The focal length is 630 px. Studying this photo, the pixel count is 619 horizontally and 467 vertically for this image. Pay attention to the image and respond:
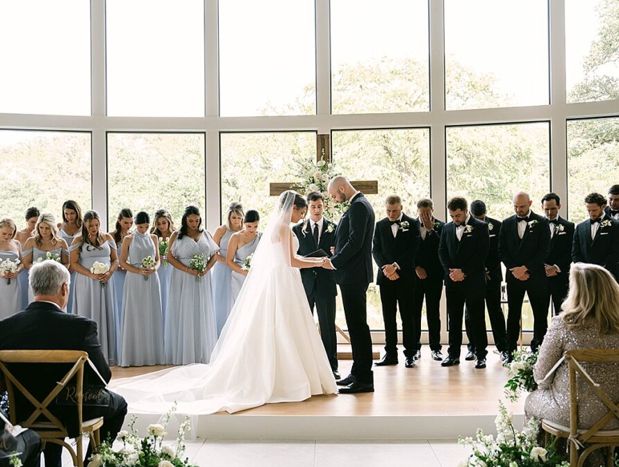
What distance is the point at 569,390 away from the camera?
3.11m

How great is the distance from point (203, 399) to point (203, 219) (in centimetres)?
415

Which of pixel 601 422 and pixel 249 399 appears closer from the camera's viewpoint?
pixel 601 422

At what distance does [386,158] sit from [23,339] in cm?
634

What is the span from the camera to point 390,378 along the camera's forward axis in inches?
237

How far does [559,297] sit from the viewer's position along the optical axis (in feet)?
22.9

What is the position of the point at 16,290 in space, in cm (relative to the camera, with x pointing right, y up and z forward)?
(-324, -62, 686)

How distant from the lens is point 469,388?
18.0 ft

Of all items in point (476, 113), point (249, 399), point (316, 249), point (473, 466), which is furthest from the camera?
point (476, 113)

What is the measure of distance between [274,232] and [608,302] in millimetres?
2951

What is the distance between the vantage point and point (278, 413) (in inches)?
182

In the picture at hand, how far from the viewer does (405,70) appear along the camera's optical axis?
8.77m

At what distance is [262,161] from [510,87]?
3.53 metres

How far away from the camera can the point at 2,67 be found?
8.58 meters

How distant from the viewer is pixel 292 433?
4541mm

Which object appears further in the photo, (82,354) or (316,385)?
(316,385)

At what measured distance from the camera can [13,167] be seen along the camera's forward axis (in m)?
8.52

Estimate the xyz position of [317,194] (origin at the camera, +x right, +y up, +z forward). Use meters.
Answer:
(0.08, 0.39, 6.27)

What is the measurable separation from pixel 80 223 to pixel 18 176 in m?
2.08

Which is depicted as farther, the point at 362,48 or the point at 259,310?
the point at 362,48

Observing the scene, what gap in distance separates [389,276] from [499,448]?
12.4 feet

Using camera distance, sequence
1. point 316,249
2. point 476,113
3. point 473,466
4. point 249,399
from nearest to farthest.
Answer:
point 473,466 < point 249,399 < point 316,249 < point 476,113

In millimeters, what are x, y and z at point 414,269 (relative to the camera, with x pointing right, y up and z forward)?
(1162, -397, 6957)
